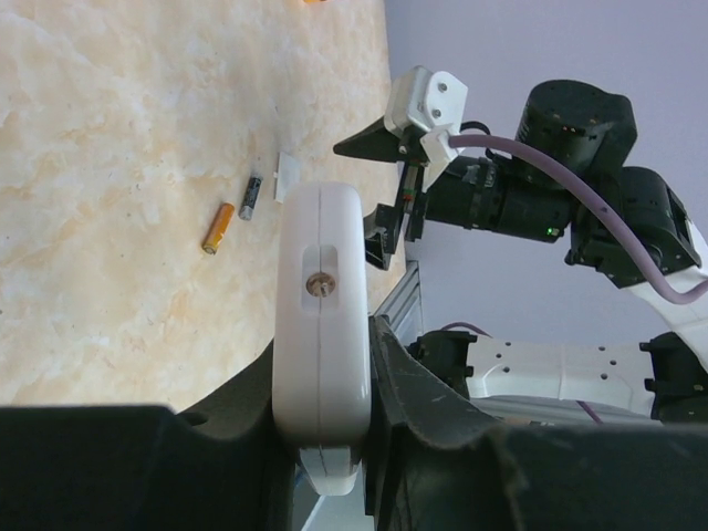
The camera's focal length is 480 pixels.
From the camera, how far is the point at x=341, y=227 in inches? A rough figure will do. about 4 inches
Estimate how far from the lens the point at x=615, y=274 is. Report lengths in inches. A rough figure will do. about 15 inches
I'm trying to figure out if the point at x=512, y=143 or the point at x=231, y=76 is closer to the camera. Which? the point at x=512, y=143
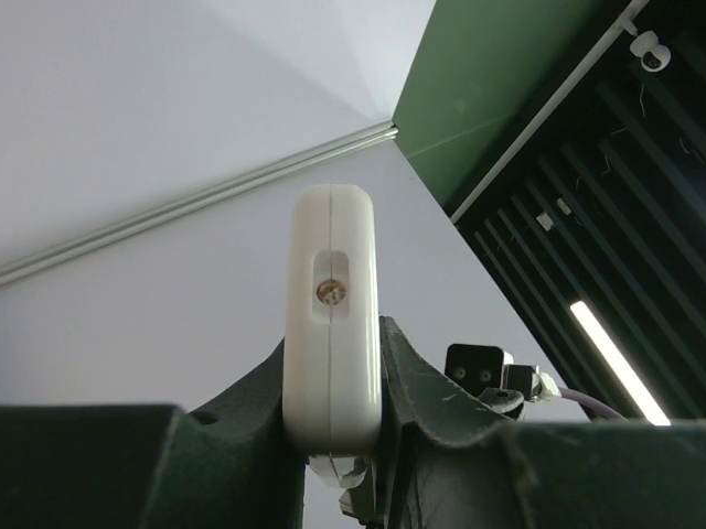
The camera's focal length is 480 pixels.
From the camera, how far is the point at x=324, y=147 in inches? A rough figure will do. about 42 inches
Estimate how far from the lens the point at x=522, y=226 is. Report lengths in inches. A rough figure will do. about 102 inches
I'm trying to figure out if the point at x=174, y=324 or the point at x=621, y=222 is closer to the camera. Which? the point at x=174, y=324
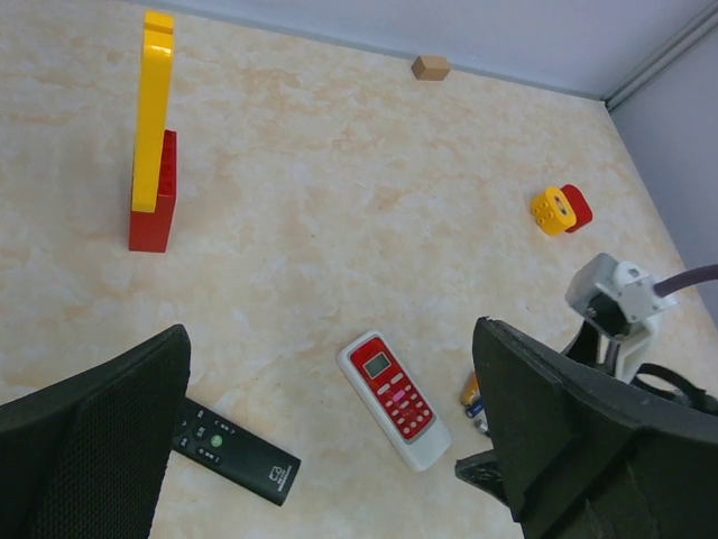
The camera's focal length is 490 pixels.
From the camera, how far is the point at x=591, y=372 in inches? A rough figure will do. about 4 inches
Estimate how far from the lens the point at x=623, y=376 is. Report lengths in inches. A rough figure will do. about 12 inches
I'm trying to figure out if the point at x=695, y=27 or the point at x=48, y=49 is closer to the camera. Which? the point at x=48, y=49
